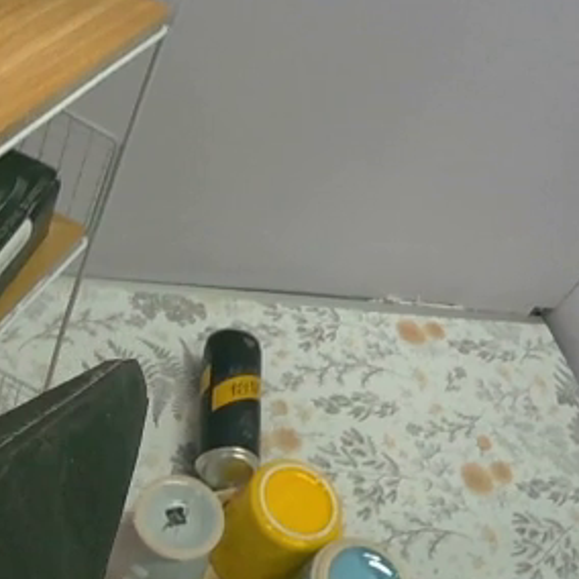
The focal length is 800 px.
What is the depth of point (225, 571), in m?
0.648
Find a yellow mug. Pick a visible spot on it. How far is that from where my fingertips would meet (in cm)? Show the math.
Where the fingertips would meet: at (376, 379), depth ≈ 14.9 cm
Yellow mug: at (284, 518), depth ≈ 62.1 cm
Ahead = object depth - fingertip depth = 62.1 - 14.9 = 47.2 cm
Right of the fingertips ≈ -7.6 cm
Down from the fingertips ≈ 16.5 cm
Straight-line distance = sqrt(ahead^2 + right^2 + down^2) = sqrt(47.2^2 + (-7.6)^2 + 16.5^2) = 50.6 cm
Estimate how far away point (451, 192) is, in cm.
91.2
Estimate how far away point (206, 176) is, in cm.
77.0
